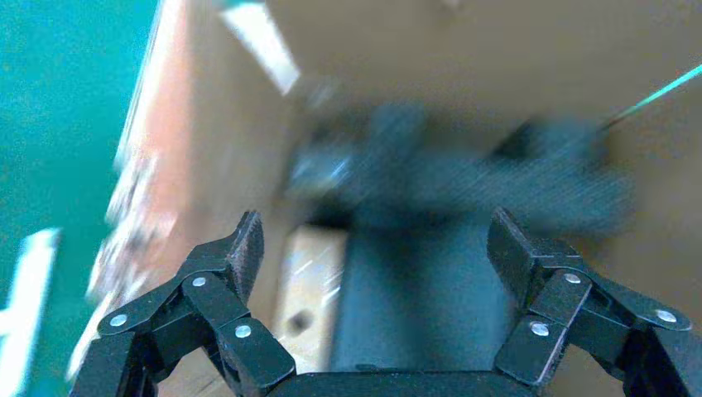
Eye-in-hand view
<question>depth of the surface at x=6, y=141</question>
<answer>36.8 centimetres</answer>
